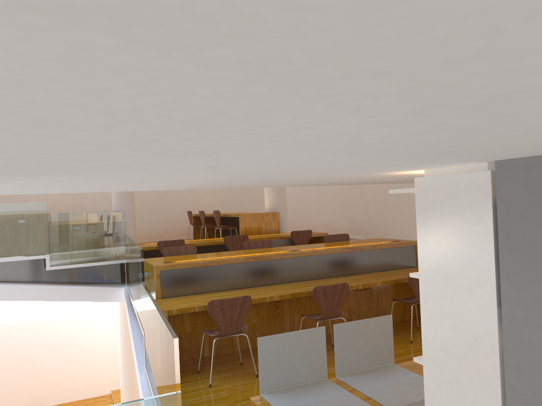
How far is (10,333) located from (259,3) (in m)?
11.4

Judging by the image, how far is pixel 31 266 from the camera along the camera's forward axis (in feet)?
22.6

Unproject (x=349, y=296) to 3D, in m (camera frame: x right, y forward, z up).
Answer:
(0.88, 5.23, -1.05)

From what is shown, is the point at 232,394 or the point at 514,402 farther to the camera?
the point at 232,394

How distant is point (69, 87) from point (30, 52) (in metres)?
0.09

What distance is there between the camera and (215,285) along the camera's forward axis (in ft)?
15.2

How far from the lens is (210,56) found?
0.32 metres

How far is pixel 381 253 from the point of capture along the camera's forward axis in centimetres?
548

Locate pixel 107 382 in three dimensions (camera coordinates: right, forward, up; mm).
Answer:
(-3704, 10613, -4063)

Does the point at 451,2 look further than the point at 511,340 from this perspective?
No

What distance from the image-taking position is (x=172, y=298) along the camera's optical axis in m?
4.40

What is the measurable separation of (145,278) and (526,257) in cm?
409

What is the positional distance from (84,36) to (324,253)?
4967 millimetres

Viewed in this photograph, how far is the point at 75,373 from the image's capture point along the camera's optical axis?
10344 mm

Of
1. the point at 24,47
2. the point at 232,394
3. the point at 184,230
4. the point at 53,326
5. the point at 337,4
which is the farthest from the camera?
the point at 184,230

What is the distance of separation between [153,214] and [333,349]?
744cm

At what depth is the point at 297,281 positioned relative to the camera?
502cm

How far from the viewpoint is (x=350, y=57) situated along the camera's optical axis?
337mm

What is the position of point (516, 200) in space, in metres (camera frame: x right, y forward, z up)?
(0.72, 1.38, 0.01)

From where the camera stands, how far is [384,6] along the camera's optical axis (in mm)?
250

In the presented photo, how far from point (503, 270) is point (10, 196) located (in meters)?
10.5

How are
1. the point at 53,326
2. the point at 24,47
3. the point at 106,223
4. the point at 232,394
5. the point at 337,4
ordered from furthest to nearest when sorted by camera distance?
the point at 53,326, the point at 106,223, the point at 232,394, the point at 24,47, the point at 337,4

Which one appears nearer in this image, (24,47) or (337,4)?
(337,4)
